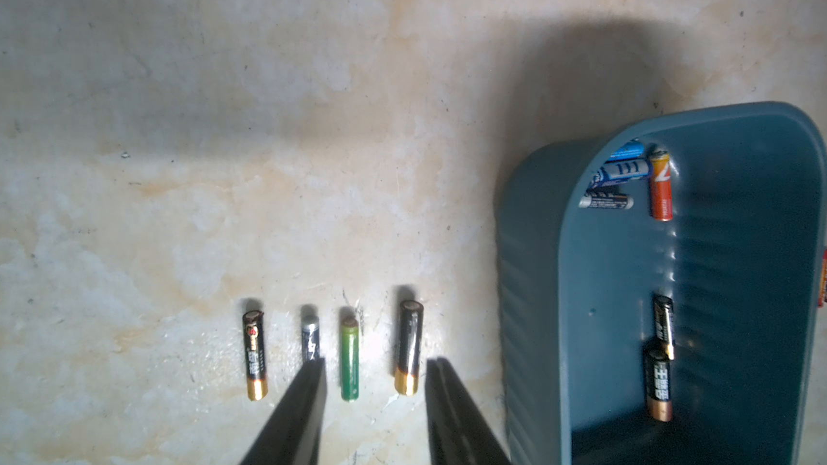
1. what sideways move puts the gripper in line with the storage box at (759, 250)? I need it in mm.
It comes to 225 millimeters right.
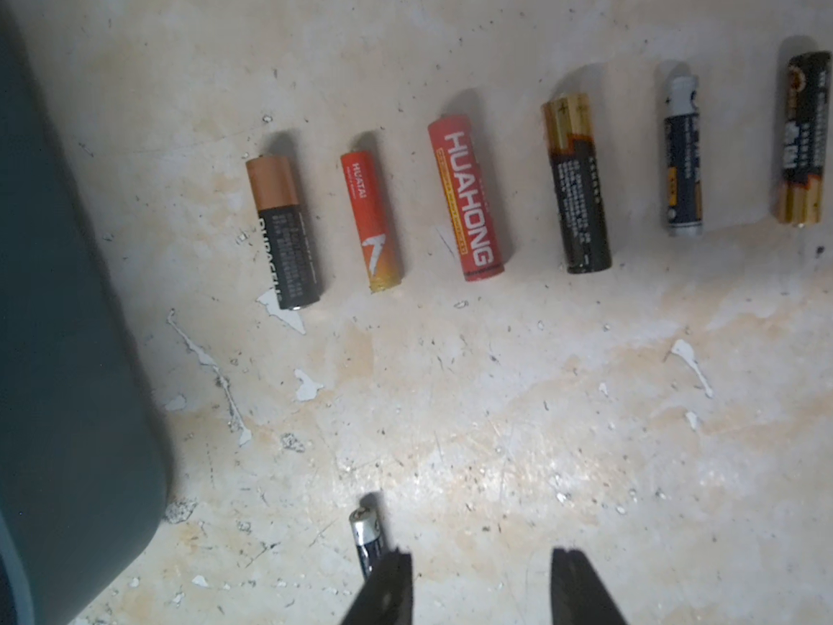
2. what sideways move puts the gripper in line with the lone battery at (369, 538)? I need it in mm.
It comes to 39 millimeters left.
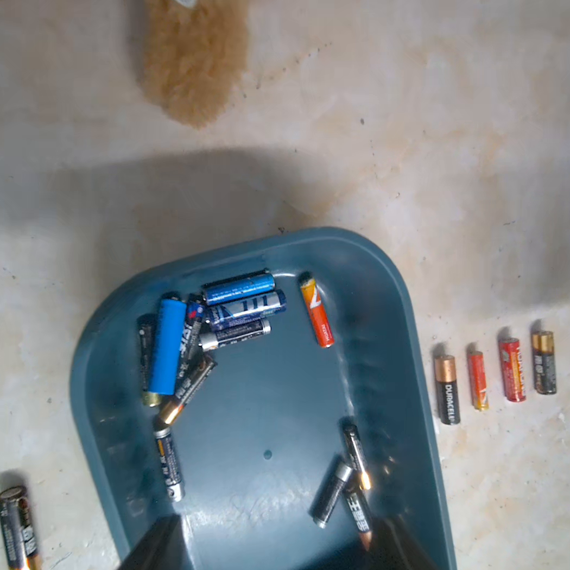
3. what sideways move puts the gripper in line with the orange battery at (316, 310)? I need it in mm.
It comes to 20 millimeters right.
